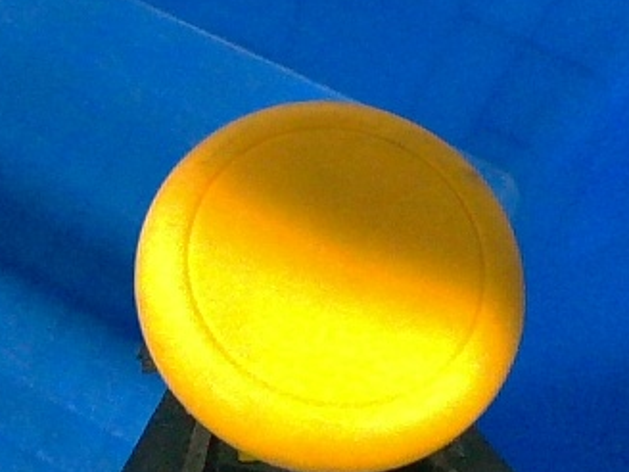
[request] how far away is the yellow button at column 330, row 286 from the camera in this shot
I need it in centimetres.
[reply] 7.1 cm
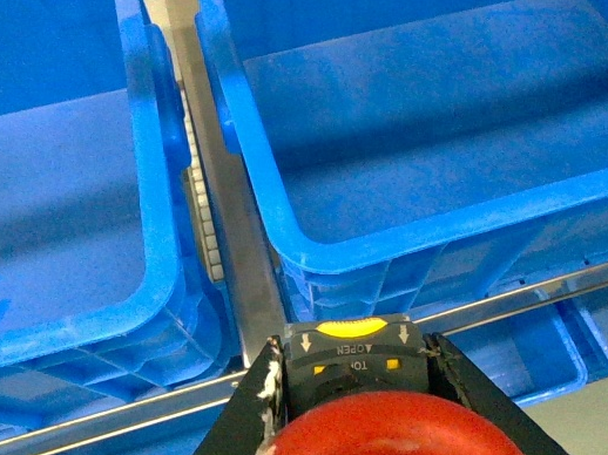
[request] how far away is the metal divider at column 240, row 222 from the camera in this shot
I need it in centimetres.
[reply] 38.8 cm
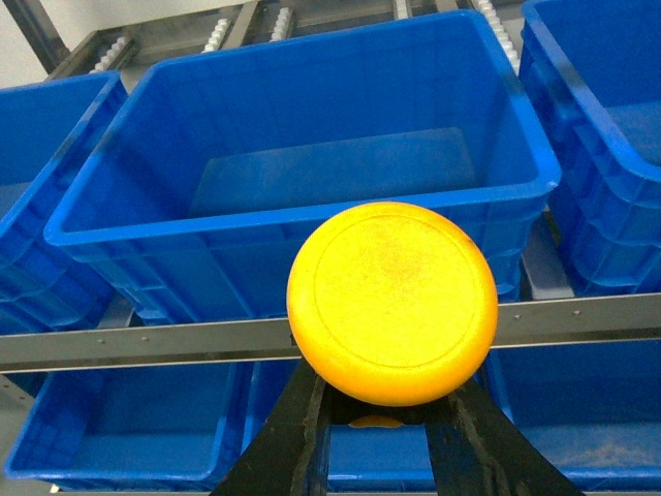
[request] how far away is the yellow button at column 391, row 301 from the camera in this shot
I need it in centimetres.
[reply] 6.9 cm
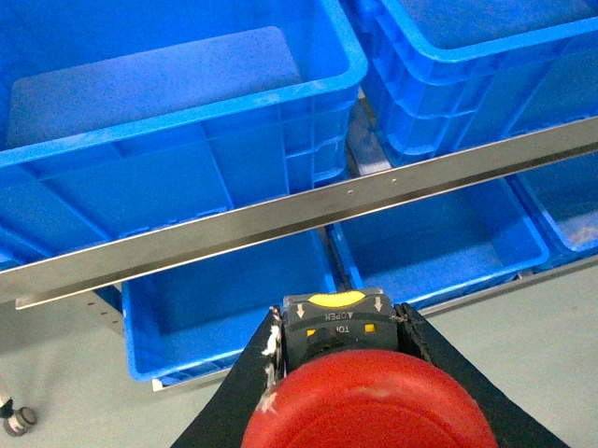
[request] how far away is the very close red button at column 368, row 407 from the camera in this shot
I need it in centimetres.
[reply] 6.1 cm
